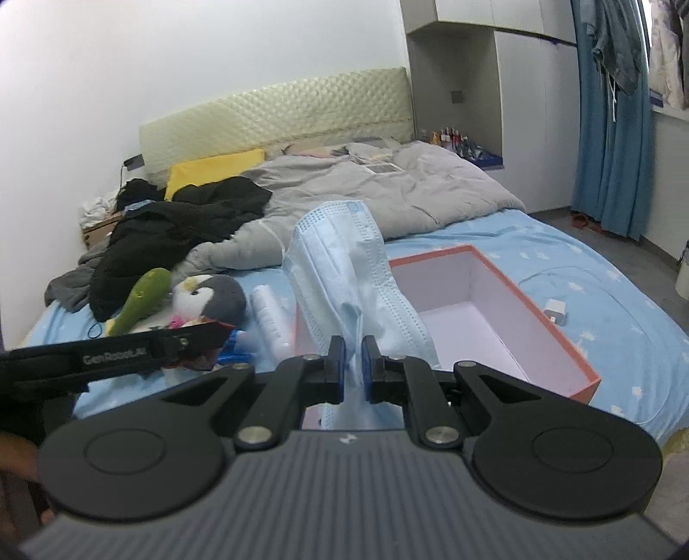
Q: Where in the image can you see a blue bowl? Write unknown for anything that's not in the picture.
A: unknown
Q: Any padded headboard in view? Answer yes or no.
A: Yes.
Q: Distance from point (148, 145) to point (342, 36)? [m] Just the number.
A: 1.44
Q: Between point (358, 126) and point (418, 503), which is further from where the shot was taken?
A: point (358, 126)
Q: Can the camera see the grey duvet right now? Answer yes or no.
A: Yes.
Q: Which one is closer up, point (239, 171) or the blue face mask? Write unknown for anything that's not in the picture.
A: blue face mask
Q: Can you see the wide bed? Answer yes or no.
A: Yes.
